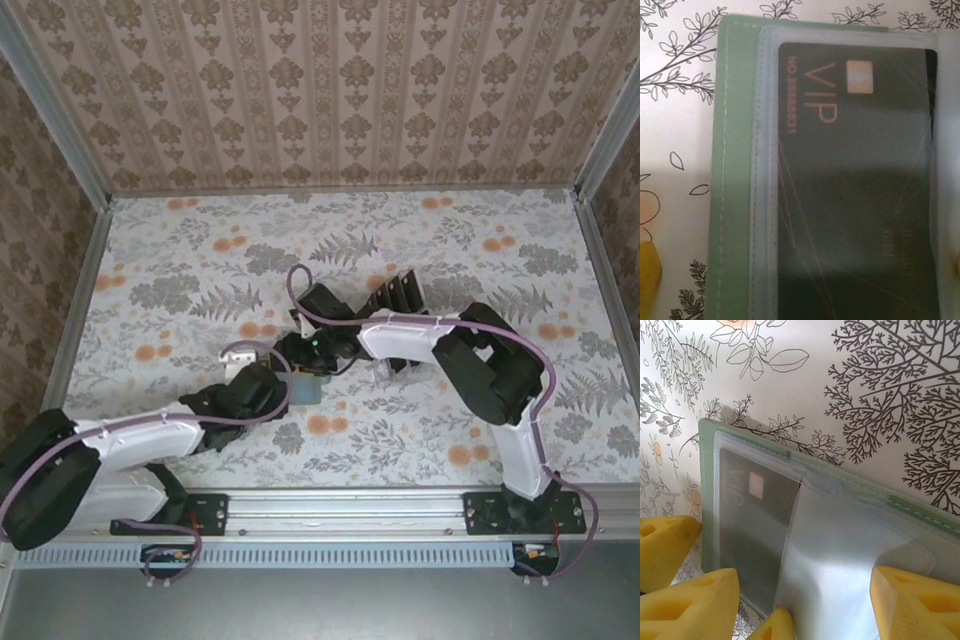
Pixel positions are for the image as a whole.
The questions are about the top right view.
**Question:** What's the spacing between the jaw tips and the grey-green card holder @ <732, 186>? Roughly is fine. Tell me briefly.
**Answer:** The straight-line distance between the gripper tips and the grey-green card holder @ <732, 186> is 3 centimeters.

